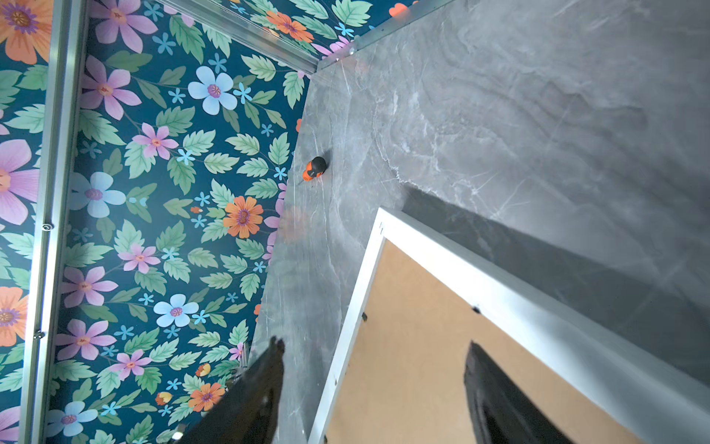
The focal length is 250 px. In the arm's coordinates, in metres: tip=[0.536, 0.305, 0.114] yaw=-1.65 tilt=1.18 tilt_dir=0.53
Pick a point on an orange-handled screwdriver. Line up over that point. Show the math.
Orange-handled screwdriver: pixel (314, 169)
Going straight down, the gripper lands at: (495, 345)
Error right in the image ≈ -0.230 m
Error up in the image ≈ 0.220 m
Image right, in the arm's axes = (cos(yaw), sin(yaw)) = (cos(-1.65), sin(-1.65)) = (-0.079, -0.997)
Image up, in the arm's axes = (-sin(yaw), cos(yaw)) = (0.997, -0.079)
Move = error right · image right + error up · image up = -0.230 · (-0.079, -0.997) + 0.220 · (0.997, -0.079) = (0.238, 0.212) m
Goal = tip + move = (0.536, 0.305) + (0.238, 0.212) = (0.774, 0.517) m
Distance to move = √(0.238² + 0.212²) = 0.319 m
Already lined up (within 0.02 m)? 0.319 ≥ 0.02, so no
